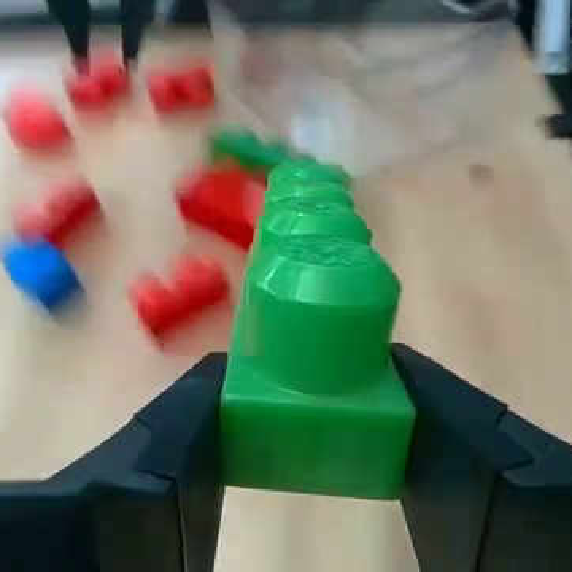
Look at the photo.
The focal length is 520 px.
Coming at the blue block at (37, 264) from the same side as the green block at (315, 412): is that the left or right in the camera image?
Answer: right
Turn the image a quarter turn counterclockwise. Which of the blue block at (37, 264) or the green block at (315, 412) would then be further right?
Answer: the green block
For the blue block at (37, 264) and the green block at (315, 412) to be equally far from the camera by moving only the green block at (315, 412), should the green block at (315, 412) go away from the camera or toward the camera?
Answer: away from the camera
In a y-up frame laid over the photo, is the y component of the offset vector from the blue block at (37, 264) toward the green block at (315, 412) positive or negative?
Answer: negative
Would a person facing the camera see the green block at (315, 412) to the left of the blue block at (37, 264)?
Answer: yes
